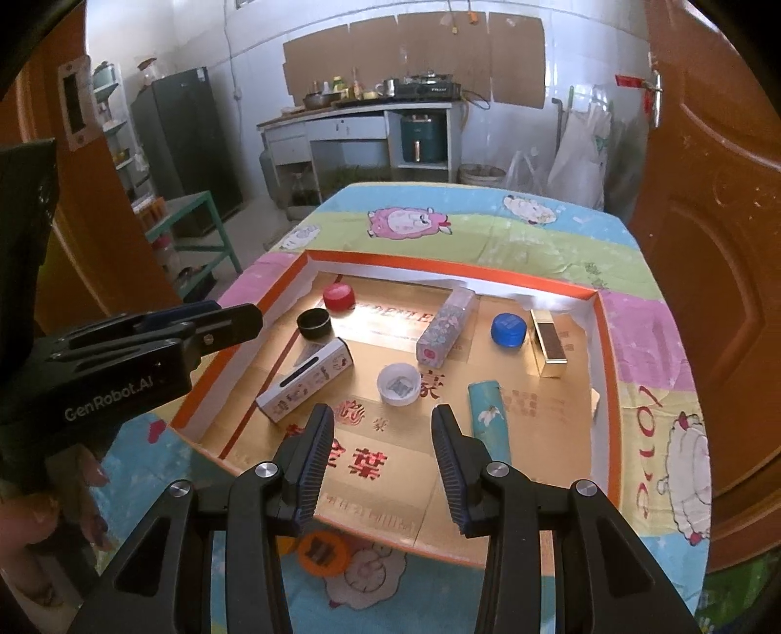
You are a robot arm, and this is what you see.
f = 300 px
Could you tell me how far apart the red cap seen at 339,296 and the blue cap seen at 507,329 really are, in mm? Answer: ~153 mm
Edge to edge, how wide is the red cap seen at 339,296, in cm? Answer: ~3.0 cm
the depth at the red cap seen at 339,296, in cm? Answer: ~27.8 cm
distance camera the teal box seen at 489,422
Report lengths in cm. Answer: ~17.5 cm
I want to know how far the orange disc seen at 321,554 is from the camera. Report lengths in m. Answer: ~0.134 m
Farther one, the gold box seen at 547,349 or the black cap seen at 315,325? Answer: the black cap
